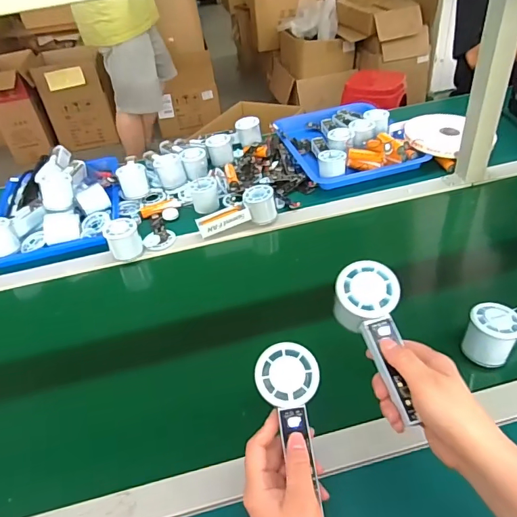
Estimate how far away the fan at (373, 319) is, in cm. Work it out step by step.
Endpoints: (382, 263), (406, 425)
Actual span ≈ 15.8 cm
Apparent span = √((406 - 382)² + (425 - 263)²) = 164 px
Focal length ≈ 430 px
Distance = focal length · actual span / apparent span = 430 · 15.8 / 164 = 41.4 cm
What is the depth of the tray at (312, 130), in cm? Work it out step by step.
Endpoints: (273, 123), (430, 159)
Actual span ≈ 36.3 cm
Apparent span = √((430 - 273)² + (159 - 123)²) = 161 px
Distance = focal length · actual span / apparent span = 430 · 36.3 / 161 = 97.0 cm
